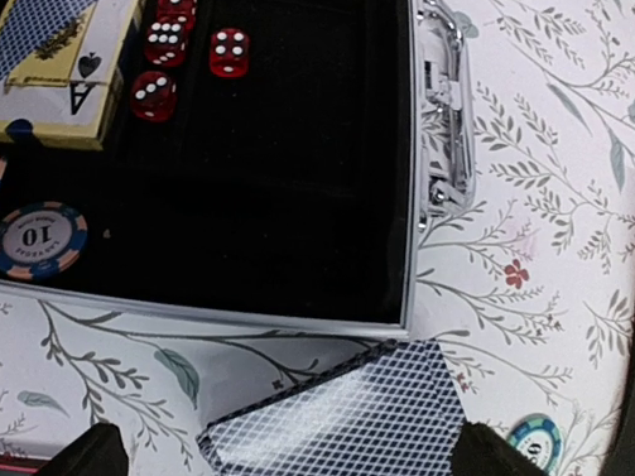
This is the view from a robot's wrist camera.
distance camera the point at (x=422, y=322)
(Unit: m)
0.182
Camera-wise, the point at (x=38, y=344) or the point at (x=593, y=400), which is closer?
point at (x=38, y=344)
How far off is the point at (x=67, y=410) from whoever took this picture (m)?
0.148
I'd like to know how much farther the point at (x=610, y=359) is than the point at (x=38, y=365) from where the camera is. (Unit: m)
0.055
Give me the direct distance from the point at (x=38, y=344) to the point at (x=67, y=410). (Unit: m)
0.031
